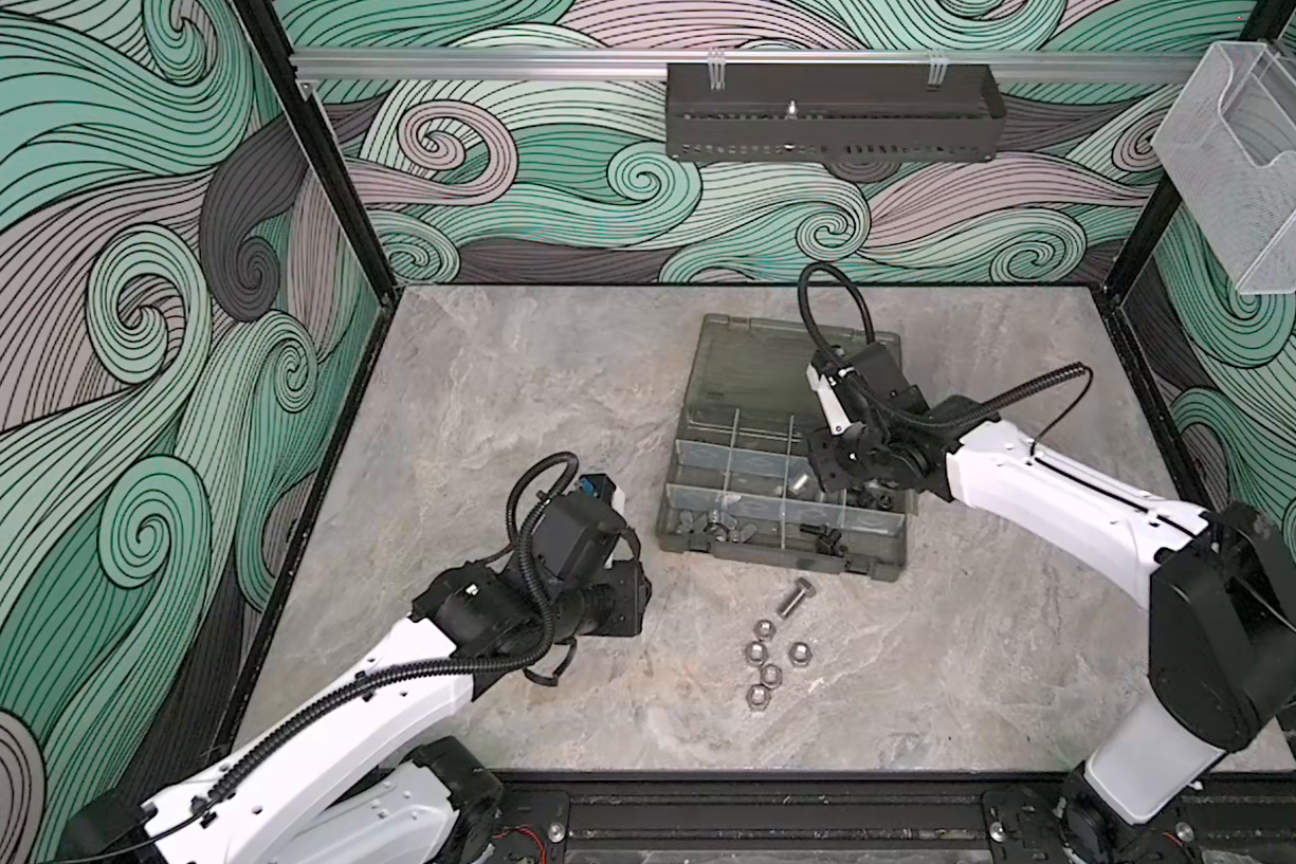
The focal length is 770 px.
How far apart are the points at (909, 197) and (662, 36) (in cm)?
43.8
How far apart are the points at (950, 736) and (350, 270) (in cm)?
103.6
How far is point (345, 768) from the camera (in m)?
0.472
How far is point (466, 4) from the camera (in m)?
0.933
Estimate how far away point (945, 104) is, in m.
0.957
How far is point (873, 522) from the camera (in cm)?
94.6
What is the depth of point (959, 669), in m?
0.858
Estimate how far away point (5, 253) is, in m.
0.607
